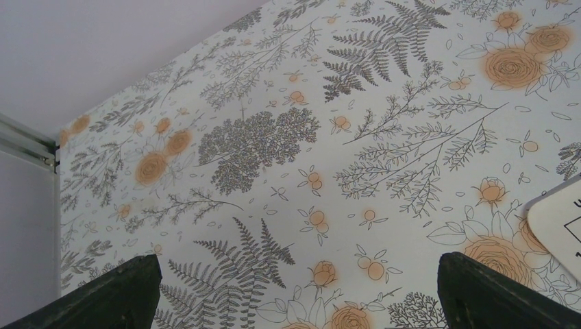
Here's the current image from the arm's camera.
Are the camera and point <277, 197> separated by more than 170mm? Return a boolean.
true
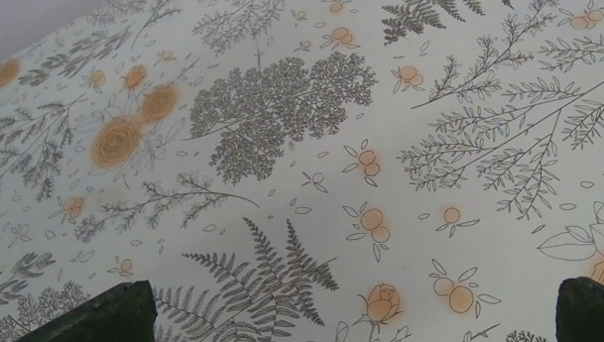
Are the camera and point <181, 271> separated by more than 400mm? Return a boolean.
false
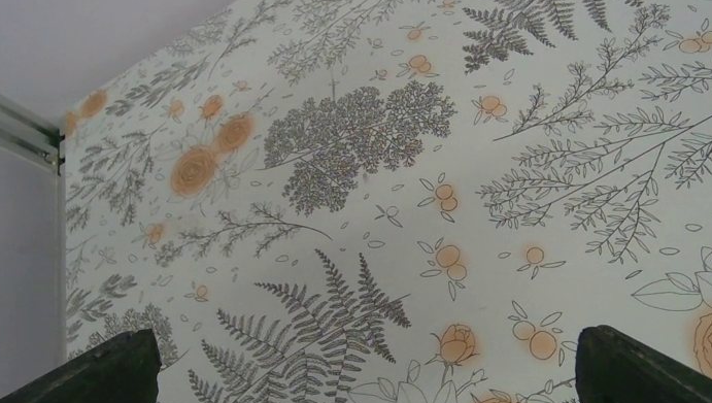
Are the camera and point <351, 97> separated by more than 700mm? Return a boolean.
false
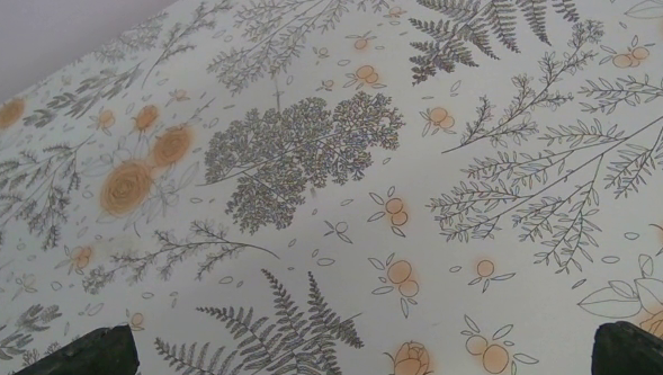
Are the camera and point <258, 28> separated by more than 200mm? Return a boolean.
true
